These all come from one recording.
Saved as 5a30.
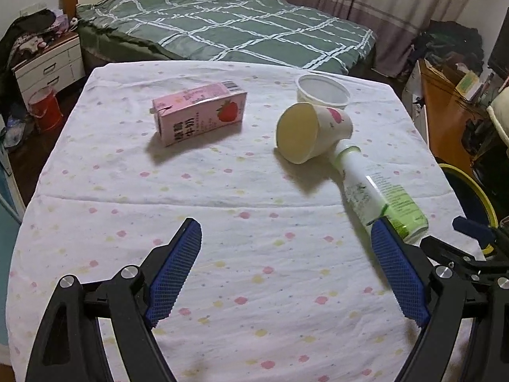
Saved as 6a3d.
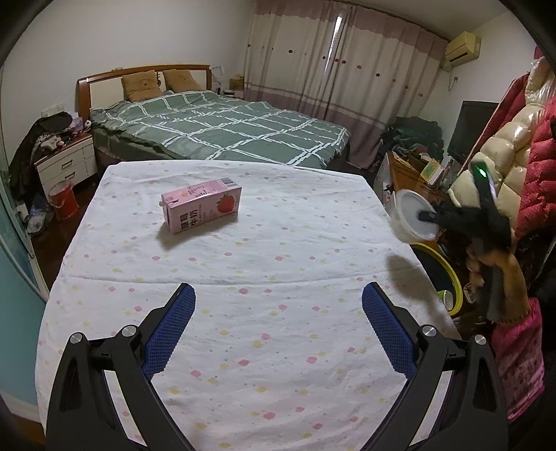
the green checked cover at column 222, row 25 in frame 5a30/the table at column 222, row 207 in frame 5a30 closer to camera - The table.
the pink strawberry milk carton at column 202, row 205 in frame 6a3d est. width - 6.1 cm.
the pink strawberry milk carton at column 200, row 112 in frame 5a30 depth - 28.1 cm.
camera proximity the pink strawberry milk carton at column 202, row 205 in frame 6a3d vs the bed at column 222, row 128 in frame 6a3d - The pink strawberry milk carton.
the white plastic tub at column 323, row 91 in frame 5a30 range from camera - 38.6 cm.
